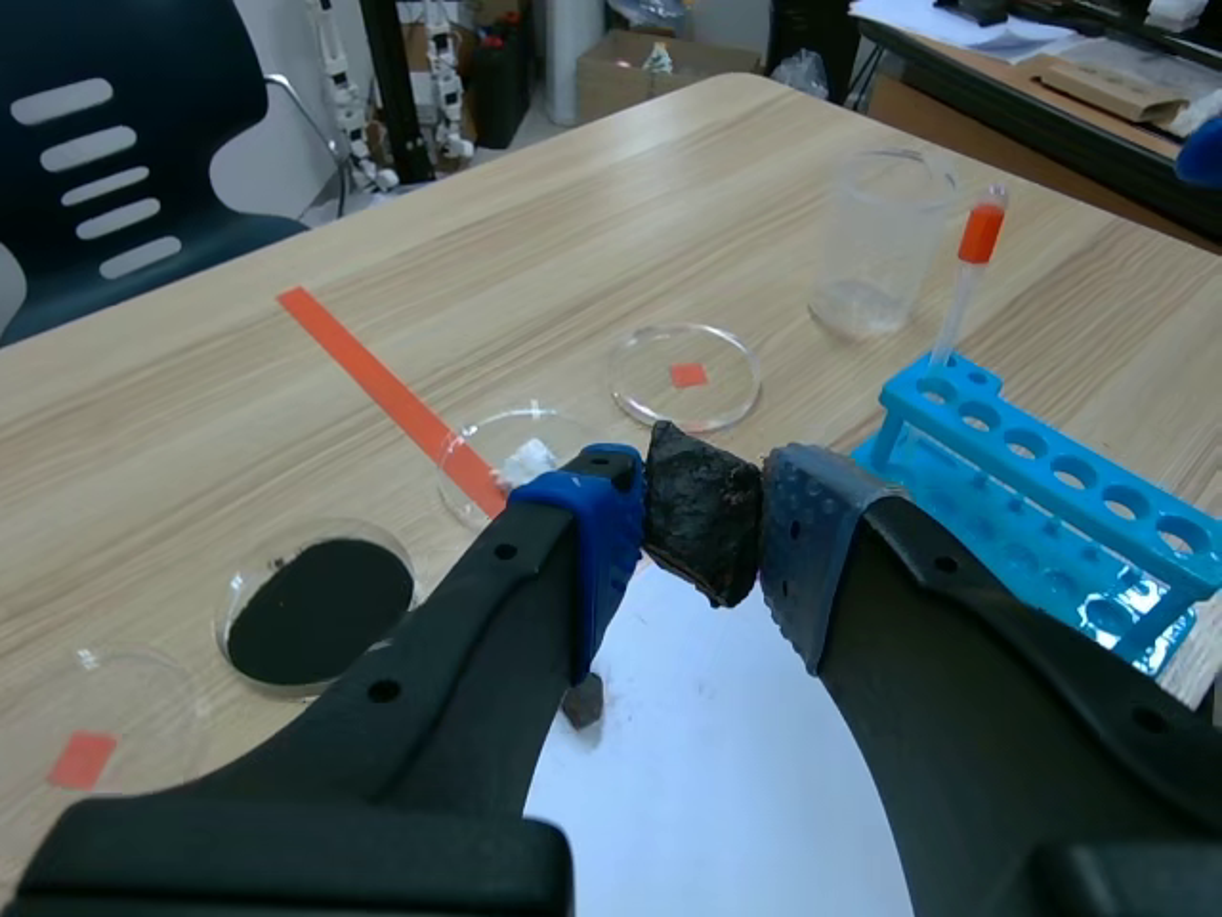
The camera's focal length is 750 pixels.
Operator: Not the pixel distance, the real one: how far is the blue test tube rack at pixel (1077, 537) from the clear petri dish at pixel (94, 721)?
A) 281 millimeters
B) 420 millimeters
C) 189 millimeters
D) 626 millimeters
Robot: B
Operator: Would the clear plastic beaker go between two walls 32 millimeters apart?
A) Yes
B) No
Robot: B
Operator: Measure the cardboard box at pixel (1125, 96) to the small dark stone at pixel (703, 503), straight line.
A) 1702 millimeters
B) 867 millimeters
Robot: B
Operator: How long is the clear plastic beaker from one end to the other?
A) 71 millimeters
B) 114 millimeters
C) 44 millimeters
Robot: B
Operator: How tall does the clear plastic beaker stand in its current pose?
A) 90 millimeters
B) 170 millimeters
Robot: A
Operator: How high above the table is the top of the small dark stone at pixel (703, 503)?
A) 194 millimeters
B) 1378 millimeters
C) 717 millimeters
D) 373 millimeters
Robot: A
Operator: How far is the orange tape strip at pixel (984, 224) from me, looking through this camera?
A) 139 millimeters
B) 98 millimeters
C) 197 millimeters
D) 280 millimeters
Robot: D
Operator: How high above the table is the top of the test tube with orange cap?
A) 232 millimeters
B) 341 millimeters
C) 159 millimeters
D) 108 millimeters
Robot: C
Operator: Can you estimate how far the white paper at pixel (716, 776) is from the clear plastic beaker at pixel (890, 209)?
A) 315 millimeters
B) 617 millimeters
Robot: A
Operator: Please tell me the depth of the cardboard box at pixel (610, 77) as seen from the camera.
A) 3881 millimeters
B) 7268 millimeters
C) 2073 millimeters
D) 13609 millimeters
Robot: C
